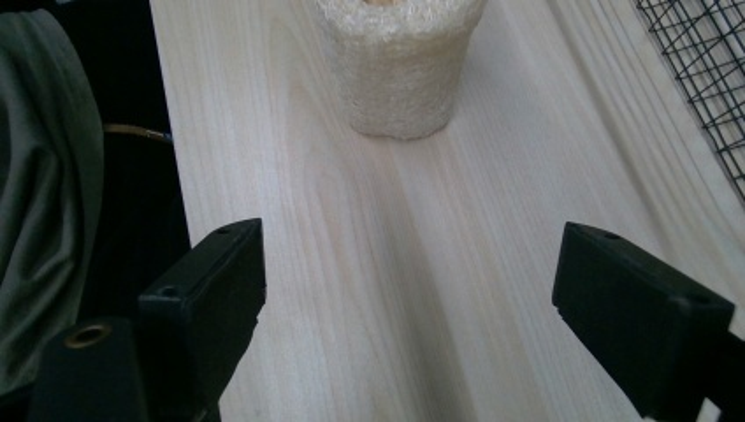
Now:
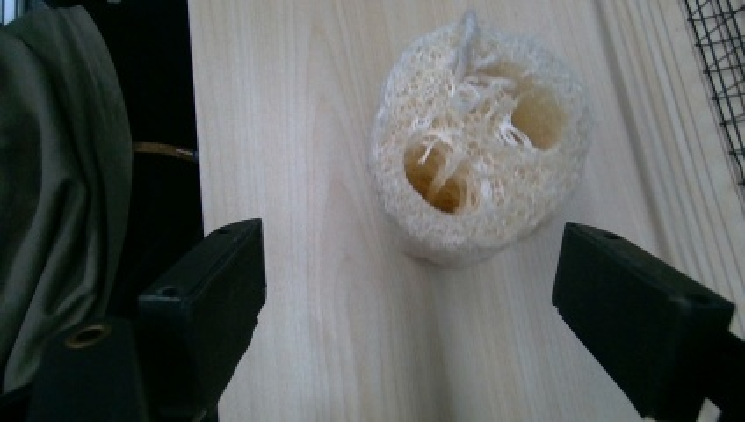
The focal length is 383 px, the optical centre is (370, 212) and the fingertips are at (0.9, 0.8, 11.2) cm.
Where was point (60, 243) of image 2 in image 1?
[34, 210]
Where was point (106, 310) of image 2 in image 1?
[86, 279]
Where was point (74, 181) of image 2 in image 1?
[45, 150]
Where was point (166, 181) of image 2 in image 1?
[138, 157]
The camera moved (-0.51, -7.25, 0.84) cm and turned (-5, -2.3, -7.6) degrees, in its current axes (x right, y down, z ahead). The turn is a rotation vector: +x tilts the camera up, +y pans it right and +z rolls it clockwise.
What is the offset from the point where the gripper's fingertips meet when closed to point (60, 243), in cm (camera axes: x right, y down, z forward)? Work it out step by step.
Same point in image 1: (34, 210)
Lens distortion: small
With the camera's turn undone = (34, 210) rotated by (5, 2.3, 7.6) degrees = (63, 135)
Parallax in y = 135 − 243 = -108 px
Pixels from centre = 135 − 212 = -77 px
Depth = (focal length × move down − pixels from centre × move ahead) ÷ parallax = (383 × (-7.25) − (-77) × 0.84) ÷ (-108) = (-2776.75 − (-64.68)) ÷ (-108) = -2712.07 ÷ (-108) = 25.1 cm
Right of the camera ≈ -20.6 cm
Down from the camera ≈ 2.1 cm
From the fingertips = (right, down, depth) − fingertips = (-20.6, 2.1, 25.1) − (0.9, 0.8, 11.2) = (-21.5, 1.3, 13.9) cm
Would closing now pinch that exact spot? no
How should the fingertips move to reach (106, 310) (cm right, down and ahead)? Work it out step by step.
Same point in image 1: (86, 279)
Lens distortion: small
With the camera's turn undone = (86, 279) rotated by (5, 2.3, 7.6) degrees = (107, 208)
Parallax in y = 208 − 310 = -102 px
Pixels from centre = 208 − 212 = -4 px
Depth = (focal length × move down − pixels from centre × move ahead) ÷ parallax = (383 × (-7.25) − (-4) × 0.84) ÷ (-102) = (-2776.75 − (-3.36)) ÷ (-102) = -2773.39 ÷ (-102) = 27.2 cm
Right of the camera ≈ -19.0 cm
Down from the camera ≈ 7.1 cm
From the fingertips = (right, down, depth) − fingertips = (-19.0, 7.1, 27.2) − (0.9, 0.8, 11.2) = (-19.9, 6.3, 16.0) cm
Would closing now pinch that exact spot? no
